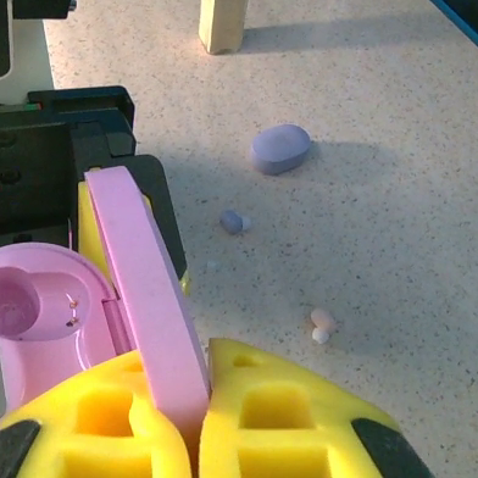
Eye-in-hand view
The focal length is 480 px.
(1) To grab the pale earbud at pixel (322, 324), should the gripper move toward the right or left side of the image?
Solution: right
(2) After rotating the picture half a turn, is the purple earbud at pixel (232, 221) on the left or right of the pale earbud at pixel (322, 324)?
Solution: right
